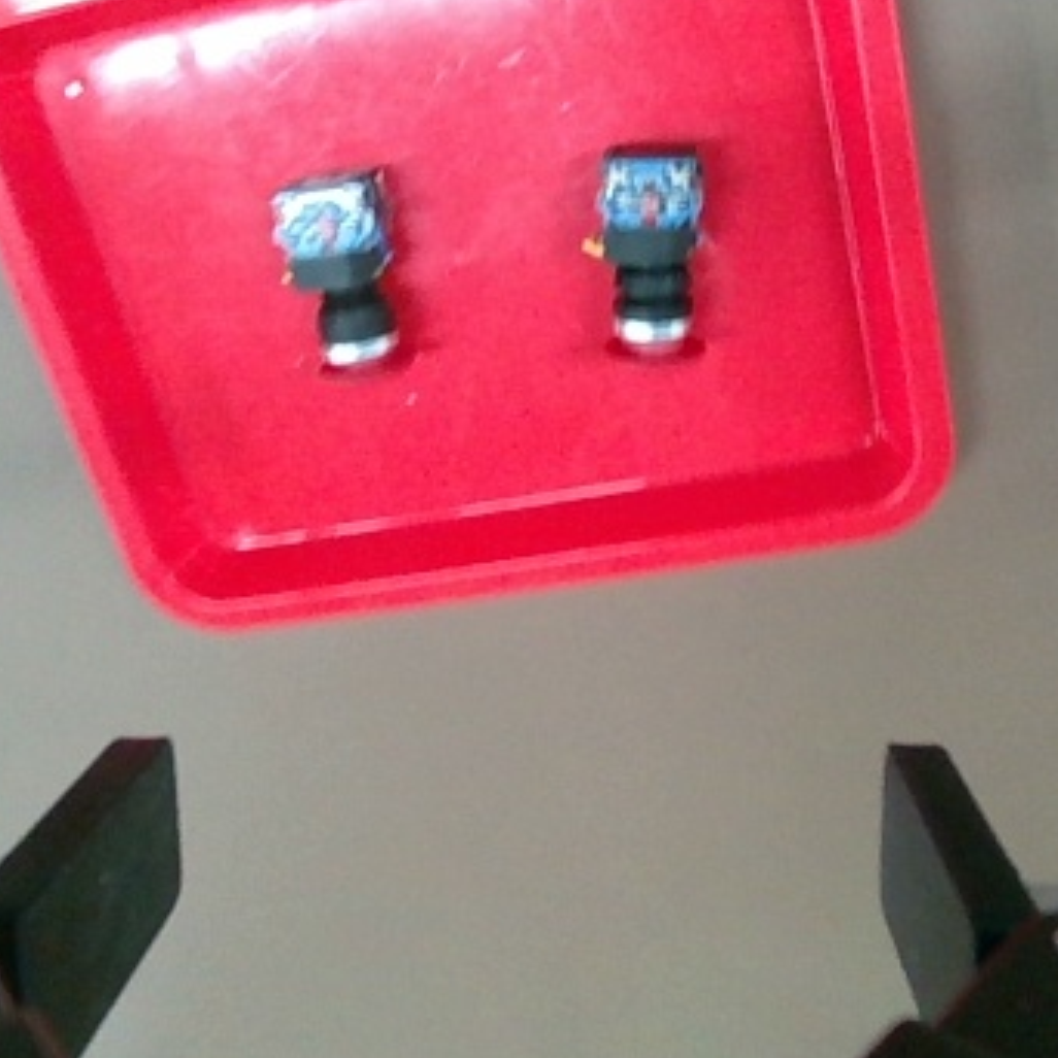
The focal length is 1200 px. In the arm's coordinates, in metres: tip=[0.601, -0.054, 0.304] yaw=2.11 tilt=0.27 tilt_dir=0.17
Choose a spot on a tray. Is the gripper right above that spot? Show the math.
Tray: pixel (490, 23)
Going straight down, the gripper lands at: (651, 281)
Error right in the image ≈ -0.058 m
Error up in the image ≈ 0.087 m
Image right, in the arm's axes = (cos(yaw), sin(yaw)) = (cos(2.11), sin(2.11)) = (-0.513, 0.858)
Image up, in the arm's axes = (-sin(yaw), cos(yaw)) = (-0.858, -0.513)
Move = error right * image right + error up * image up = -0.058 * (-0.513, 0.858) + 0.087 * (-0.858, -0.513) = (-0.045, -0.094) m
Goal = tip + move = (0.601, -0.054) + (-0.045, -0.094) = (0.556, -0.148) m
Distance to move = sqrt((-0.045)^2 + (-0.094)^2) = 0.104 m
Lined up (within 0.02 m)? 0.104 >= 0.02, so no
